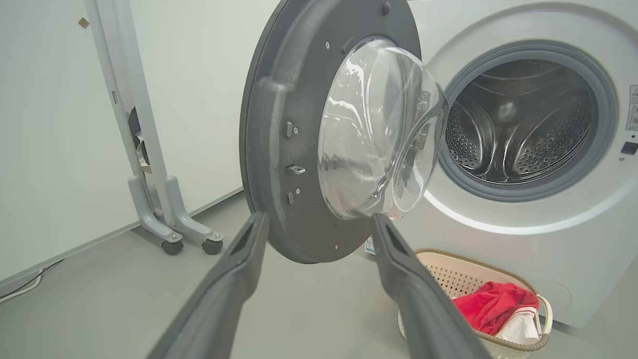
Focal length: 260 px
(1) Estimate depth: the grey rubber gasket at <606, 136>. I need it in millimetres. Tell me briefly.
Solution: The z-distance from the camera to the grey rubber gasket at <606, 136> is 428 millimeters.
(2) Estimate depth: the perforated steel drum at <519, 124>. I need it in millimetres. Tell me briefly.
Solution: The z-distance from the camera to the perforated steel drum at <519, 124> is 742 millimeters.
(3) Estimate depth: the grey wheeled stand at <142, 203>. I need it in millimetres. Tell me briefly.
Solution: The z-distance from the camera to the grey wheeled stand at <142, 203> is 934 millimeters.
(4) Estimate depth: point <378, 139>. I need it in millimetres. Tell me briefly.
Solution: The z-distance from the camera to point <378, 139> is 338 millimeters.
(5) Estimate depth: point <306, 179>. I need it in millimetres. Tell me briefly.
Solution: The z-distance from the camera to point <306, 179> is 310 millimeters.
(6) Estimate depth: point <521, 275>. I need it in millimetres. Tell me briefly.
Solution: The z-distance from the camera to point <521, 275> is 581 millimeters.
